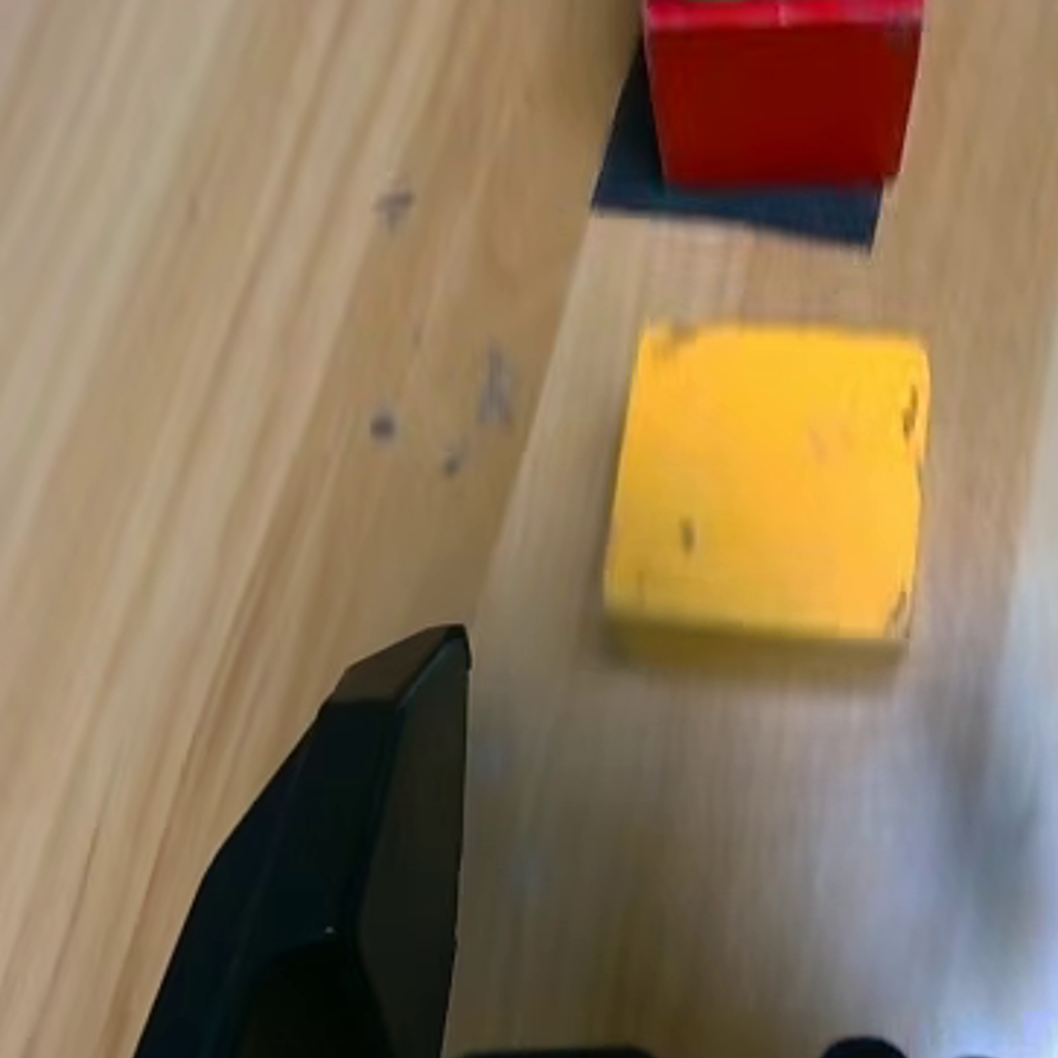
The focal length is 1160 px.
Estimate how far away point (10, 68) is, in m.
0.21
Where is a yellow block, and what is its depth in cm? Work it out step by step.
Position in the image: (770, 467)
Edge pixels: (755, 634), (778, 326)
Apparent span = sqrt((778 - 755)**2 + (634 - 326)**2) = 309 px
Physical span ~ 4.2 cm
Distance from the camera = focal length * physical span / apparent span = 1160 * 4.2 / 309 = 15.8 cm
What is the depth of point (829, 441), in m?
0.15
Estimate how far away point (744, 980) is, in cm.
16.2
